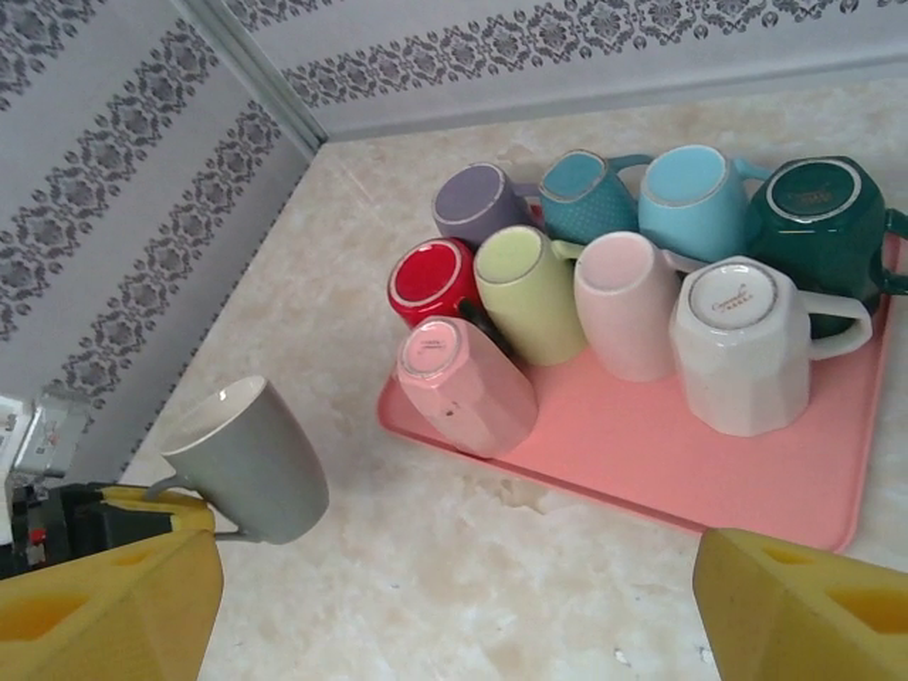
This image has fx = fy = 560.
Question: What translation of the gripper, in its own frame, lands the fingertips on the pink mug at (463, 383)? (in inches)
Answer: right 0.3, down 4.7, forward 10.6

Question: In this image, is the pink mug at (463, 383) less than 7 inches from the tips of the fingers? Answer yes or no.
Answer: no

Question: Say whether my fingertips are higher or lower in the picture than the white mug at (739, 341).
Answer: lower

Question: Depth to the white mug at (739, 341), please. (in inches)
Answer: 11.9

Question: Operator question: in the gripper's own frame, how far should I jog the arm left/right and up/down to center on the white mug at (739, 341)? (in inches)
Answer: right 6.1, down 2.2

